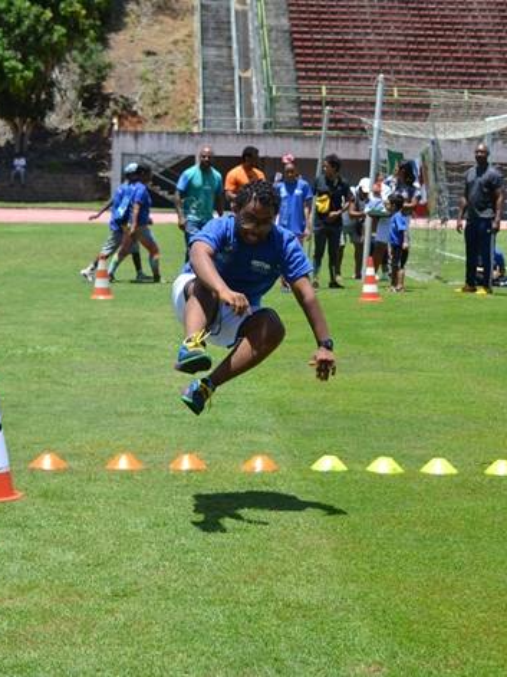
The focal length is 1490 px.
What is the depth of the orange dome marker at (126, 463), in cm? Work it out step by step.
Edge pixels: (105, 466), (143, 467)
Actual size across the line of sight ~ 22.9 cm
Size in pixels = sqrt((143 - 105)**2 + (467 - 466)**2) = 38 px
Distance from the camera = focal length * actual size / size in pixels = 1490 * 22.9 / 38 = 897.9 cm
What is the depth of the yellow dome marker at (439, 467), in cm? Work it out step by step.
Edge pixels: (420, 469), (457, 469)
Actual size across the line of sight ~ 23.0 cm
Size in pixels = 457 - 420 = 37 px
Distance from the camera = focal length * actual size / size in pixels = 1490 * 23.0 / 37 = 926.2 cm
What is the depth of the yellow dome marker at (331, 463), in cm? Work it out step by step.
Edge pixels: (310, 467), (346, 466)
Actual size across the line of sight ~ 22.6 cm
Size in pixels = sqrt((346 - 310)**2 + (467 - 466)**2) = 36 px
Distance from the camera = focal length * actual size / size in pixels = 1490 * 22.6 / 36 = 935.4 cm
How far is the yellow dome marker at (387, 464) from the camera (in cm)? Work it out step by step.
Edge pixels: (365, 469), (403, 469)
Actual size across the line of sight ~ 23.3 cm
Size in pixels = 403 - 365 = 38 px
Distance from the camera = focal length * actual size / size in pixels = 1490 * 23.3 / 38 = 913.6 cm
